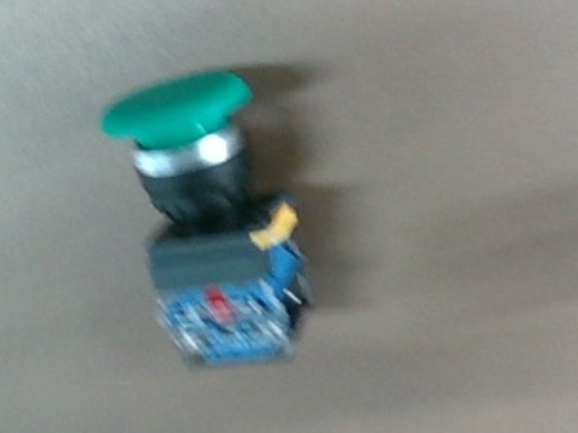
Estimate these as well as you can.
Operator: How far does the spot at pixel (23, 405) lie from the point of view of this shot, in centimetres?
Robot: approximately 28.3 cm
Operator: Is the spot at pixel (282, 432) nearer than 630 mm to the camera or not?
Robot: yep
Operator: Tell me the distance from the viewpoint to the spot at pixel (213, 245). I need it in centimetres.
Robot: approximately 20.2 cm
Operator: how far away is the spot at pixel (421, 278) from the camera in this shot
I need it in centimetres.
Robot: approximately 22.0 cm
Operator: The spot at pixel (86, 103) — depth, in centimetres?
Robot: approximately 22.8 cm
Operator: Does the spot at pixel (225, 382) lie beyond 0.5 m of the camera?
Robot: nope
